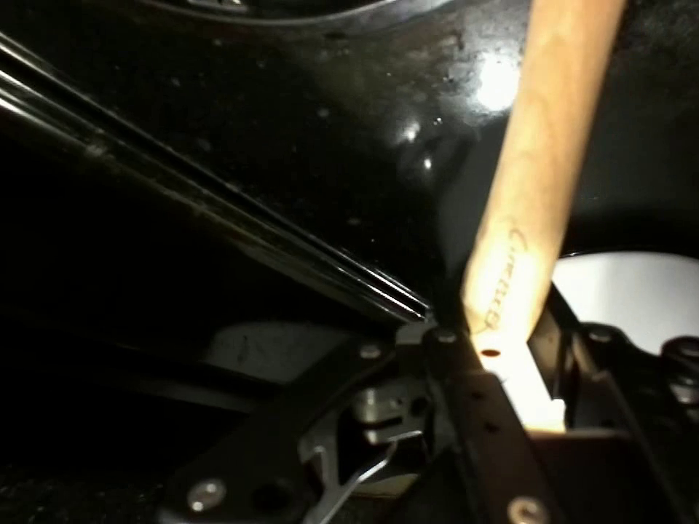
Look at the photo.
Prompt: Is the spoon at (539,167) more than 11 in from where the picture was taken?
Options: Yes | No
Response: No

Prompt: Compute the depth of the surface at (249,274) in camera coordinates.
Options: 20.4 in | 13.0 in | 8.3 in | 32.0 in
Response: 13.0 in

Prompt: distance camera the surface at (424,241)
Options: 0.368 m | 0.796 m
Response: 0.368 m

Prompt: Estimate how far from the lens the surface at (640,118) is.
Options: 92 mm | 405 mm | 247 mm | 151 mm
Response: 247 mm

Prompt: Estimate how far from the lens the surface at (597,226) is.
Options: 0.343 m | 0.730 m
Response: 0.343 m

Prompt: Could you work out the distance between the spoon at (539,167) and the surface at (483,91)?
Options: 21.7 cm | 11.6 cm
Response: 11.6 cm

